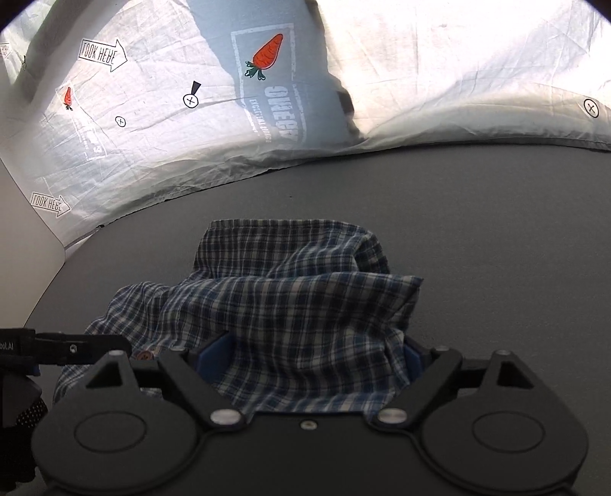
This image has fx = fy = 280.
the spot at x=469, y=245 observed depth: 18.6cm
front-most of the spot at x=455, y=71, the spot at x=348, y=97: The spot at x=455, y=71
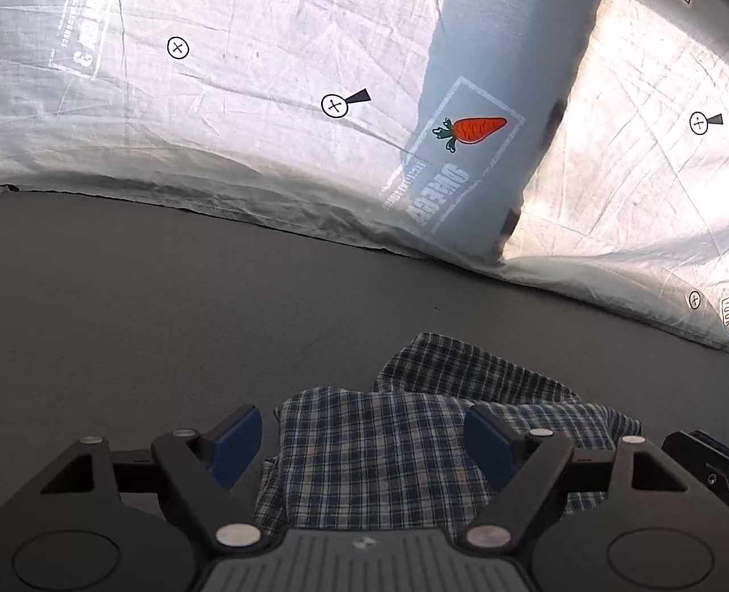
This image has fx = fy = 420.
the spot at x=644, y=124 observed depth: 35.6cm
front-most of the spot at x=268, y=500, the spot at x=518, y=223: The spot at x=268, y=500
